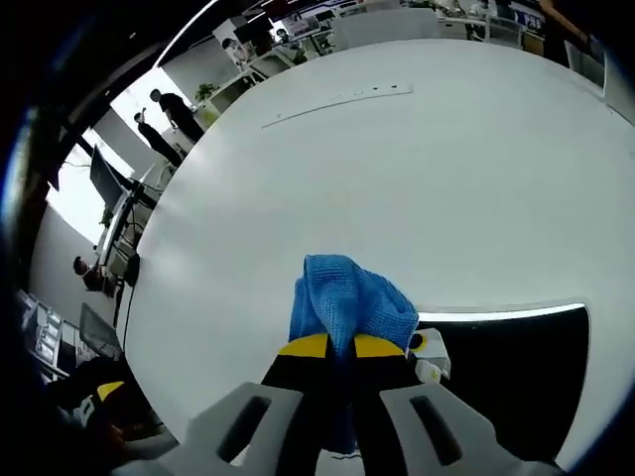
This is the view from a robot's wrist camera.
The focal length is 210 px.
Based on this photo, what's the distance between the point at <166, 155> and the point at <244, 217>, in cm? Write numbers in words.
Answer:
four hundred twenty-nine centimetres
the point at <410, 159> or the point at <280, 94> nearer to camera
Answer:
the point at <410, 159>
How far does the point at <456, 87> lie from the point of view of this shot, in cm? Write numbers in words.
Answer:
twenty-two centimetres
the depth at the point at <183, 263>, in cm? Write numbers in words.
Answer:
twenty-six centimetres
In this picture, how far from the camera is the point at <244, 217>, in cm? Write numbers in words.
Answer:
twenty-four centimetres
